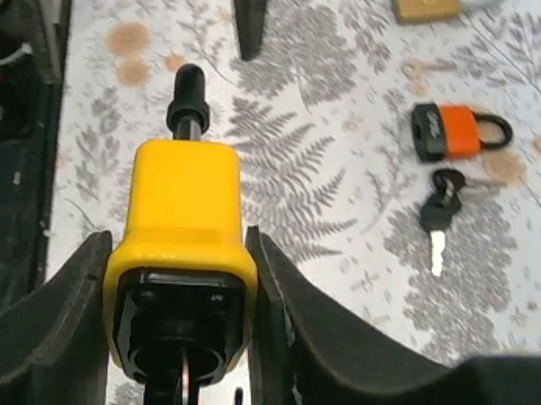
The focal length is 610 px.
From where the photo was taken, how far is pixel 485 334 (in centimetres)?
43.0

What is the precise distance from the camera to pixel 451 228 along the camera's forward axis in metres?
0.461

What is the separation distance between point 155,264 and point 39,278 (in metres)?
0.374

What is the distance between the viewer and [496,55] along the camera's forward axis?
529 millimetres

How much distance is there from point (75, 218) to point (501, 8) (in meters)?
0.404

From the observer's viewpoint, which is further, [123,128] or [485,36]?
[485,36]

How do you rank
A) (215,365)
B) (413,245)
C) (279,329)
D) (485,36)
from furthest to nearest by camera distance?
(485,36), (413,245), (215,365), (279,329)

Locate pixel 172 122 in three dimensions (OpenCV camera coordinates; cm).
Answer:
(-2.4, -2.0, 14.7)

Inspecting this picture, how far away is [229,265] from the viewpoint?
0.110 meters

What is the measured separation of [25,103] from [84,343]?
46.3 centimetres

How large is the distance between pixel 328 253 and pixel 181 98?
12.50 inches

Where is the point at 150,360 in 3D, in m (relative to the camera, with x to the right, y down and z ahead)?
(-0.022, 0.029, 0.114)

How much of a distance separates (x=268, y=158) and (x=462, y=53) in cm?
18.9

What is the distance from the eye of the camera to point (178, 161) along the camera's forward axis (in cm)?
12.5

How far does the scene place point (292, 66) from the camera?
1.726ft

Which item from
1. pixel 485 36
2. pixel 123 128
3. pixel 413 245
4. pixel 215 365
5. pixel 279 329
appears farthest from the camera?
pixel 485 36

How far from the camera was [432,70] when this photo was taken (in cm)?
52.2

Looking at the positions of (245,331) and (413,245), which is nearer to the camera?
(245,331)

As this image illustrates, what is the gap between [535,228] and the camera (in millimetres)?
462

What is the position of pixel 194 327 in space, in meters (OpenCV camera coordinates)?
(-0.014, 0.023, 0.112)

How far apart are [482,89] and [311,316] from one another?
1.518 ft

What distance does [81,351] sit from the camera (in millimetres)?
91

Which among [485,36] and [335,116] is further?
[485,36]
